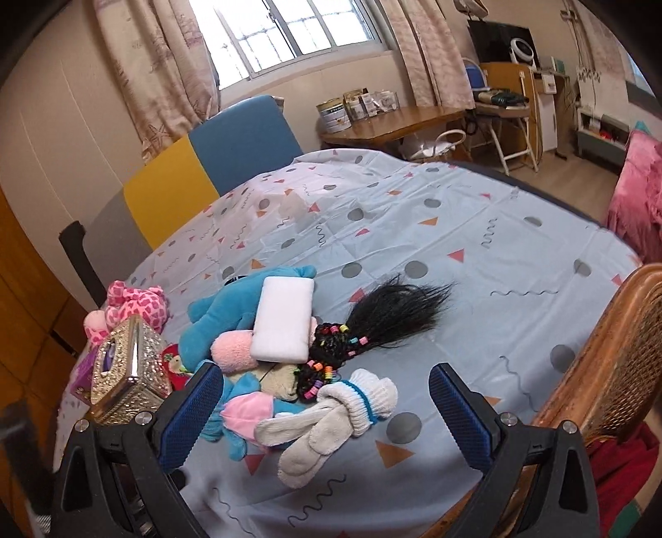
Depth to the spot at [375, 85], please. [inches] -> Roughly 43.1 in.
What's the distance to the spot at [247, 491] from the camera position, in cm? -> Estimated at 18.4 cm.
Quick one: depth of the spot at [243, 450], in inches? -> Roughly 8.6 in.
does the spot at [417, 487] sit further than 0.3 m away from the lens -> no
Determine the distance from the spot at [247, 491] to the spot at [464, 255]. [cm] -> ~37.8 cm
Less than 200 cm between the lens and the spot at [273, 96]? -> yes
